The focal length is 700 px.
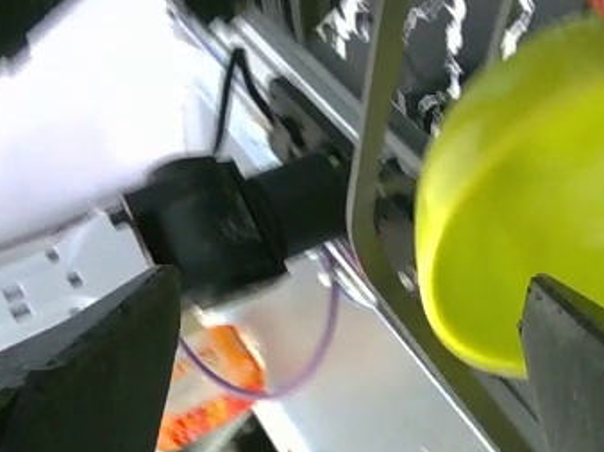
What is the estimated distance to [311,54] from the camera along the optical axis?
1.518ft

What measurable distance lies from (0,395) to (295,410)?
71.7cm

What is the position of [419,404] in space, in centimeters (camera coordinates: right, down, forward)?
(8.4, 12.7, 50.2)

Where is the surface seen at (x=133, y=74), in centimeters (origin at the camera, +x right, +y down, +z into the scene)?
(-16.7, -15.2, 70.4)

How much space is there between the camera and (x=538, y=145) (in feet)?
0.600

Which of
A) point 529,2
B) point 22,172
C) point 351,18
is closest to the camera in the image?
point 529,2

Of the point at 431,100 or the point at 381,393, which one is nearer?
the point at 431,100

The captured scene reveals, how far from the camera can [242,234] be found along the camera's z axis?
0.399 metres

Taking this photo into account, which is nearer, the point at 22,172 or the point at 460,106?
the point at 460,106

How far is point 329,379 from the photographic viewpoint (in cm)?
64.9

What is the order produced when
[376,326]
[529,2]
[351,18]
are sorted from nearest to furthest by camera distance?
[529,2]
[351,18]
[376,326]

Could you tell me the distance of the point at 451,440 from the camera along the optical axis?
1.571 ft

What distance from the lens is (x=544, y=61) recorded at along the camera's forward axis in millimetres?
153

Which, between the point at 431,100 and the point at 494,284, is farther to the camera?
the point at 431,100

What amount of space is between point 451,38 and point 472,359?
7.42 inches

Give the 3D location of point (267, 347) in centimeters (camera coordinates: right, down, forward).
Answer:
(-3.7, 13.2, 77.7)

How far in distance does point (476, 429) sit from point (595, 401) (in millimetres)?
366

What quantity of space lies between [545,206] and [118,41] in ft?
1.850

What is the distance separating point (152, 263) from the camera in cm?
38.6

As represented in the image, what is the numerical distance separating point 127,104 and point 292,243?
1.196 ft

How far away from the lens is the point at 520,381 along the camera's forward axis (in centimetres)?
37.6

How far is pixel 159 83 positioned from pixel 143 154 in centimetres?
8.7

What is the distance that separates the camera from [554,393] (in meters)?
0.119
